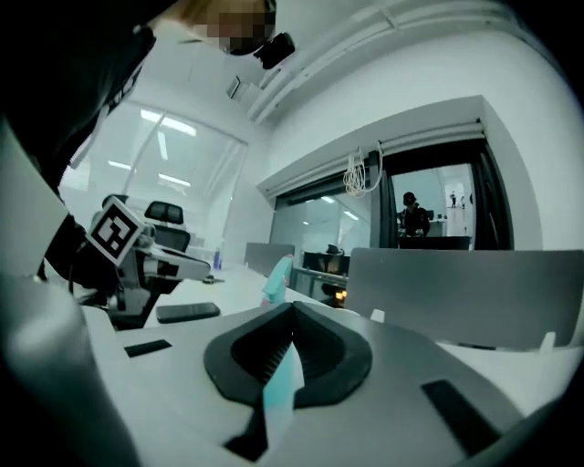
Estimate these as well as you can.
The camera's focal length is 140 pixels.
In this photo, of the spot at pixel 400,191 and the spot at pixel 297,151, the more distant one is the spot at pixel 297,151.
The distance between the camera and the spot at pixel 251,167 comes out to 1690 mm.
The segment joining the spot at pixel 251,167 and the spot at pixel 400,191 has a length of 1703 mm.
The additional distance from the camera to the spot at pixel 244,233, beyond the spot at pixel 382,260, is 1277 mm.
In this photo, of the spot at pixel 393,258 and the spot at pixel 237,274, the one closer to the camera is the spot at pixel 393,258.
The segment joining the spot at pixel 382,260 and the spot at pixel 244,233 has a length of 1559 mm.
